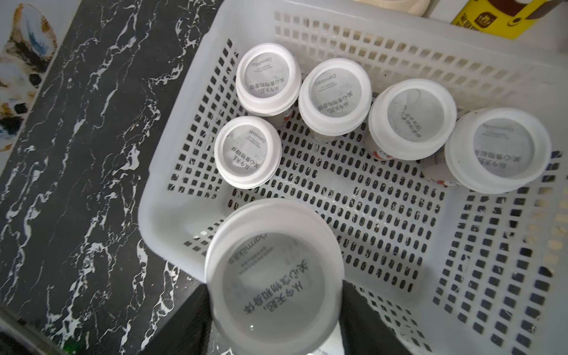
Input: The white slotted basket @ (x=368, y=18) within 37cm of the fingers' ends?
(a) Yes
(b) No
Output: a
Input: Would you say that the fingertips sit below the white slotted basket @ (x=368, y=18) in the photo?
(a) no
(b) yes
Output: b
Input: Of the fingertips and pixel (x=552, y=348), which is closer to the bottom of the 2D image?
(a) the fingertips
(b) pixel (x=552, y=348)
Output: b
